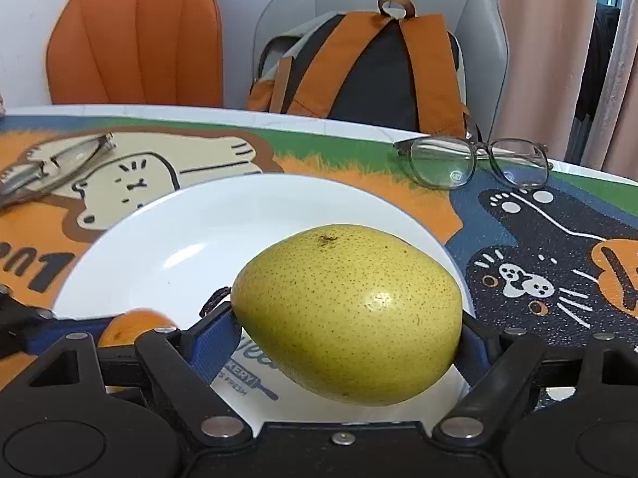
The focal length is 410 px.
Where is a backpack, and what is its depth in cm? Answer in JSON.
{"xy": [375, 69], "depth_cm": 60.1}
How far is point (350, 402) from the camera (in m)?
0.112
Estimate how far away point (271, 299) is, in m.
0.110
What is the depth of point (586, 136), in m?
1.401
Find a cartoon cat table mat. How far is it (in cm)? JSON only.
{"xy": [578, 288], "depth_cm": 23.2}
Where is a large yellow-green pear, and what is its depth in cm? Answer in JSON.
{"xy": [348, 315], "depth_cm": 10.2}
